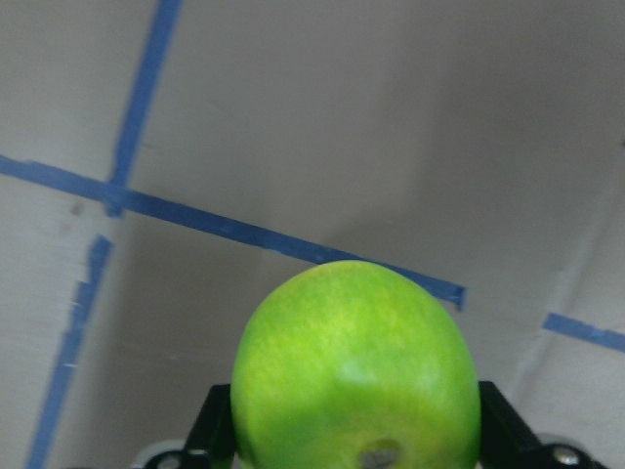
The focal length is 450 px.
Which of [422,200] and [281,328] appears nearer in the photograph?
[281,328]

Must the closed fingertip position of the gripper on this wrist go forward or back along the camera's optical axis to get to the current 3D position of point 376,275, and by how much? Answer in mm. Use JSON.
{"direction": "back", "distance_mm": 21}

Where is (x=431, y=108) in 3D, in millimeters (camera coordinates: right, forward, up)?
(56, 220, 62)

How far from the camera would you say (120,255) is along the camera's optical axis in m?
0.222

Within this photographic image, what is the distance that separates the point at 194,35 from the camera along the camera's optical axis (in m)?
0.204

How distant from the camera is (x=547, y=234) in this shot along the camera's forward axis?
0.787 ft

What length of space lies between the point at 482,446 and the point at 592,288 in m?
0.155

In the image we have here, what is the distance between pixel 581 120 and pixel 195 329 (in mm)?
223

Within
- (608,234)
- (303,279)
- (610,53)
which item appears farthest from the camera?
(608,234)

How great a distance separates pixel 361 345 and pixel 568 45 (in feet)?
0.640

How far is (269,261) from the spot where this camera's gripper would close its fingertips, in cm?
8.9

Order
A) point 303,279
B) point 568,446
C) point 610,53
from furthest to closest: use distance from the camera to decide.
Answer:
point 610,53
point 303,279
point 568,446

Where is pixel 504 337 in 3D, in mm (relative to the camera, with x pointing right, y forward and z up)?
(105, 250, -56)

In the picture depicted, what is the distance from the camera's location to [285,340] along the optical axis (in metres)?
0.122

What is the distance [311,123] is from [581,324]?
7.36 inches

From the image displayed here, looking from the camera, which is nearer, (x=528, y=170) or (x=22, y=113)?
(x=22, y=113)

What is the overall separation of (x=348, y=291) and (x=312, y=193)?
0.102 meters

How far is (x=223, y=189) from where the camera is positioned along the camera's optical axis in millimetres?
219

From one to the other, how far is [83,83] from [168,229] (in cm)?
7.5

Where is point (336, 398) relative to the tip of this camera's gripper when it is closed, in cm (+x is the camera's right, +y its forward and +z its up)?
(-0.7, -5.0, 1.8)

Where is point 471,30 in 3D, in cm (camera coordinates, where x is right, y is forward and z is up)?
(7.4, 21.4, 9.7)

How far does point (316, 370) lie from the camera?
11.3 centimetres

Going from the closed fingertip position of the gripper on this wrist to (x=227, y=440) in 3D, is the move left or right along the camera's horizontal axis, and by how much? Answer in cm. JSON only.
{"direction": "left", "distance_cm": 3.9}

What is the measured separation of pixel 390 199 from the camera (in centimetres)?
22.8

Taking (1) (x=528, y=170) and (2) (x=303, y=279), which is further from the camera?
(1) (x=528, y=170)

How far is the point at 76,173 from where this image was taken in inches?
8.34

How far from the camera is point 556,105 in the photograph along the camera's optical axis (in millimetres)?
226
